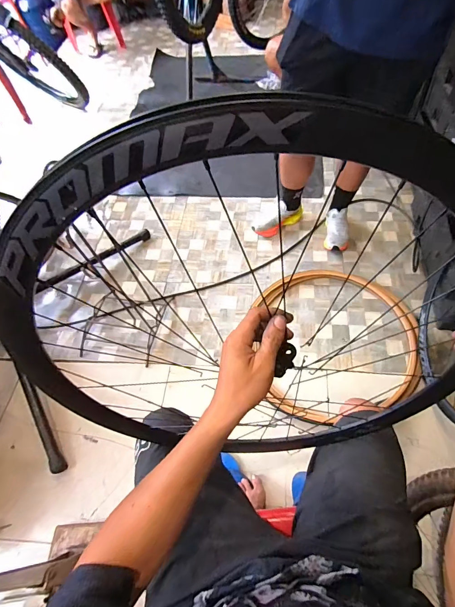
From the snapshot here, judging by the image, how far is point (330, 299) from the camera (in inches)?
53.71

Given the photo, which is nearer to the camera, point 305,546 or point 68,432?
point 305,546

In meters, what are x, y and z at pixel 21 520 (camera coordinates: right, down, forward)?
(-0.640, 0.687, 1.091)

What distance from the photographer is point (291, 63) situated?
1004 mm

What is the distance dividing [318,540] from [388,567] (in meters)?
0.106

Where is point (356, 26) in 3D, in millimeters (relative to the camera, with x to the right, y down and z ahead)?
(312, -659, 801)

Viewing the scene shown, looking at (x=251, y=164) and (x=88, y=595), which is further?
(x=251, y=164)

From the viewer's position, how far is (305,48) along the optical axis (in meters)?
0.967

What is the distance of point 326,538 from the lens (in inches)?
19.79

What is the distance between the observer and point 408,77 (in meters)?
0.923

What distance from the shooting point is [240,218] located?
66.53 inches

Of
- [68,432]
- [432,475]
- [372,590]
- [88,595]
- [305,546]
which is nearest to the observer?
[88,595]

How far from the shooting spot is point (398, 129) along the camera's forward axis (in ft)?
0.794

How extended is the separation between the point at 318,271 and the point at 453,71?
79.7 centimetres

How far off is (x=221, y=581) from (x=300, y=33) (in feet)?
4.144

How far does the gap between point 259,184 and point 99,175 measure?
5.367 ft

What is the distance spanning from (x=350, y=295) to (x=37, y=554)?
141.8 cm

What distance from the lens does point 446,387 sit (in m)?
0.487

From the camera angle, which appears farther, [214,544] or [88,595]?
[214,544]

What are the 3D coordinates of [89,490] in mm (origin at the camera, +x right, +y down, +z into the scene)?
(-458, 632, 1152)

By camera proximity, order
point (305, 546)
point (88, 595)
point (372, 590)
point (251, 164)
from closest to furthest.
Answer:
point (88, 595)
point (372, 590)
point (305, 546)
point (251, 164)

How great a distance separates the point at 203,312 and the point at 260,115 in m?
1.237

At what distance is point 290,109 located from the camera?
0.754 ft
